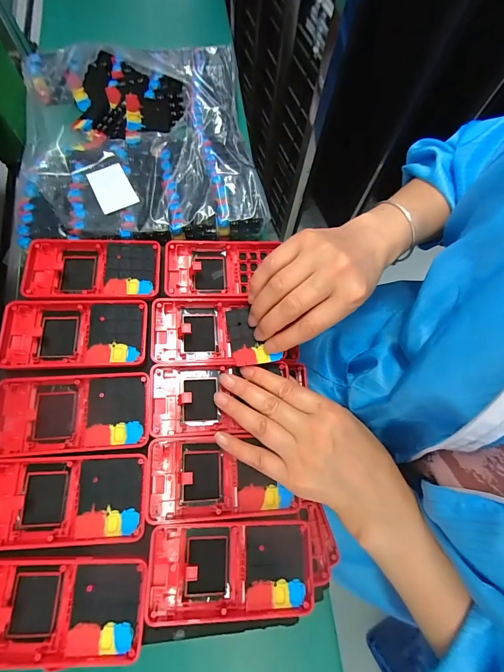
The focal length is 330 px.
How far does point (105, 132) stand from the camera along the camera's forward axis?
0.450 m

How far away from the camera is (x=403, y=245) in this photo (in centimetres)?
31.6

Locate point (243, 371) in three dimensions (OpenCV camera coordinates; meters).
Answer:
(-0.008, 0.032, 0.299)

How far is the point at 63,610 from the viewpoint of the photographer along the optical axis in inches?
9.59

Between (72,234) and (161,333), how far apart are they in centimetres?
16.9

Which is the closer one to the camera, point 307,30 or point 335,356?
point 335,356

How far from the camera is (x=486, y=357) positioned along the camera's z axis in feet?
0.700

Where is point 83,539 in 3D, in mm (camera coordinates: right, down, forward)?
(-126, 152, 252)

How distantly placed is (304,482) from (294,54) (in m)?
0.758

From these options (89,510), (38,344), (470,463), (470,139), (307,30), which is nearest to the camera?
(470,463)

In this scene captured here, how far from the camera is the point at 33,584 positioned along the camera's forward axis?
0.250 meters

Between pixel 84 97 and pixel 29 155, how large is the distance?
13.5cm

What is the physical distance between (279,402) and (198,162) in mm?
309

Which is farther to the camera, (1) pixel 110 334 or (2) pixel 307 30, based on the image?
(2) pixel 307 30

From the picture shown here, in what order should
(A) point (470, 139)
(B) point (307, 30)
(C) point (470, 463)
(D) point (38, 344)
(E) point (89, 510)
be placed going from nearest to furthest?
1. (C) point (470, 463)
2. (E) point (89, 510)
3. (D) point (38, 344)
4. (A) point (470, 139)
5. (B) point (307, 30)

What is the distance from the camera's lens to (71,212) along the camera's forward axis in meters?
0.374

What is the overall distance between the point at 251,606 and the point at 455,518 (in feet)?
0.522

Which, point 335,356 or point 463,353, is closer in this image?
point 463,353

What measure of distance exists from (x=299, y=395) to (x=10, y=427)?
9.46 inches

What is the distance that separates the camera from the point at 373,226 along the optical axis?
0.310 m

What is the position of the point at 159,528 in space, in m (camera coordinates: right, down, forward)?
(-0.069, 0.143, 0.250)

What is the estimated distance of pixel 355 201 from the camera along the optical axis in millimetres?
1037

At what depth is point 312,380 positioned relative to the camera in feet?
1.342
